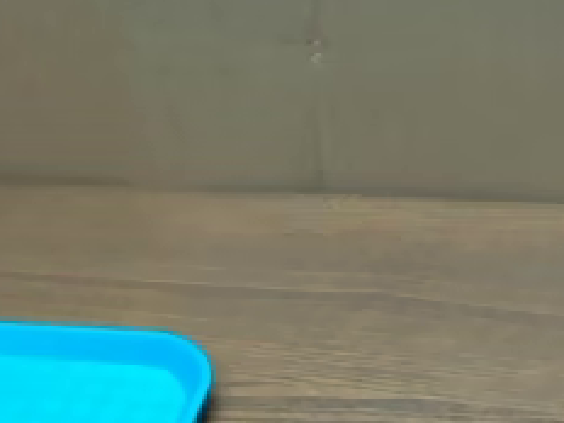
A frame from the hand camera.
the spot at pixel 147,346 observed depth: 444 mm
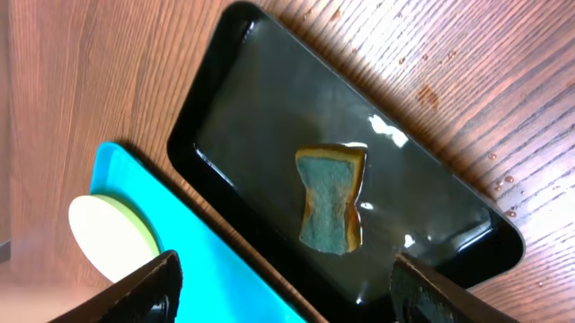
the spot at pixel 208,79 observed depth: 268 mm
